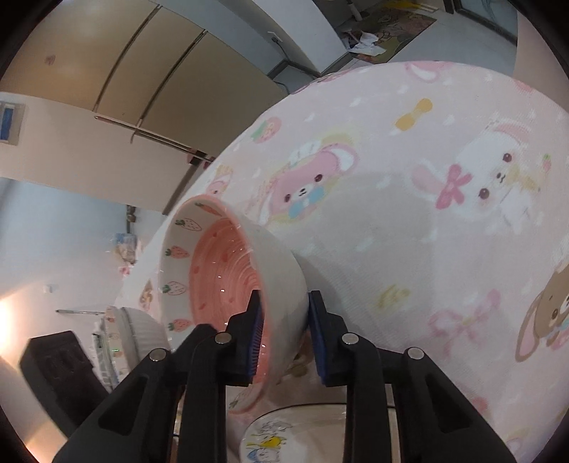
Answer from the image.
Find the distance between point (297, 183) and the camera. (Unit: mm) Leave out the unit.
165
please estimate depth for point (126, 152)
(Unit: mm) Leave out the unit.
1138
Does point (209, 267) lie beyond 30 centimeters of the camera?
No.
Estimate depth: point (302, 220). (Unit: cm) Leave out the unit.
15.8
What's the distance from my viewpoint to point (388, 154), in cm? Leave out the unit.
12.6
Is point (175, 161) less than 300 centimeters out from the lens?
Yes.
